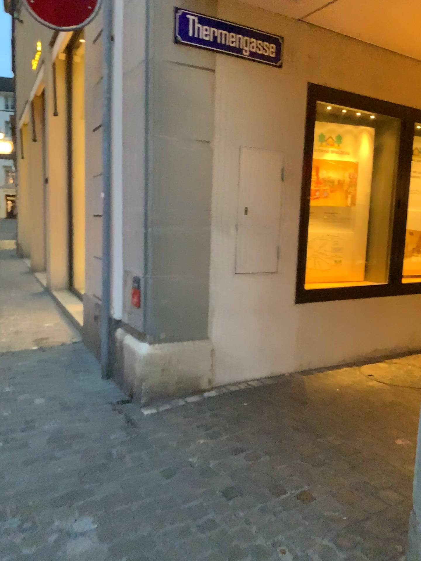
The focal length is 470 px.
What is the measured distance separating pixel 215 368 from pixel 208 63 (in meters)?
2.09

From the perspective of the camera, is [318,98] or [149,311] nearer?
[149,311]

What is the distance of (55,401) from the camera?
3.08 m

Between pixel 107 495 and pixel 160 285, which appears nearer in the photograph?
pixel 107 495

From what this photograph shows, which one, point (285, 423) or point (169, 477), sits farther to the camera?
point (285, 423)

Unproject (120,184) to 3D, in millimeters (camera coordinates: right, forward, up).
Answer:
(-627, 3279, 636)

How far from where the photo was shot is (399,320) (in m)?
4.43

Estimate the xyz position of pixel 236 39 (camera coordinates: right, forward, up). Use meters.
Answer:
(0.18, 3.12, 1.57)

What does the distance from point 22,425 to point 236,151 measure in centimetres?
223

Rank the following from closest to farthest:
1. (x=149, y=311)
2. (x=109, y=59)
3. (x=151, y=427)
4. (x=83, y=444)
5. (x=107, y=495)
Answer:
1. (x=107, y=495)
2. (x=83, y=444)
3. (x=151, y=427)
4. (x=149, y=311)
5. (x=109, y=59)

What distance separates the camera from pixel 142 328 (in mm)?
3082

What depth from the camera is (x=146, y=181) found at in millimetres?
2936

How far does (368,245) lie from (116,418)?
2772 mm

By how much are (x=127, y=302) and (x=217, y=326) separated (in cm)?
66

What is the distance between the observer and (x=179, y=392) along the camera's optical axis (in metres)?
3.21

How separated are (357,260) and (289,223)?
1.16 metres

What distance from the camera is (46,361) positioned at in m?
3.95

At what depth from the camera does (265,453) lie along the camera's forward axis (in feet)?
7.89

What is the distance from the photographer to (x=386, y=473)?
2227mm

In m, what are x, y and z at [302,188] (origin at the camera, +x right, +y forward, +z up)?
(0.71, 3.55, 0.65)

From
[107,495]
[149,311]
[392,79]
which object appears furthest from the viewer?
[392,79]

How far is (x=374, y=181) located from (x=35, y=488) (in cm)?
361

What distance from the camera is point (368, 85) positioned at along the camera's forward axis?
3822 mm
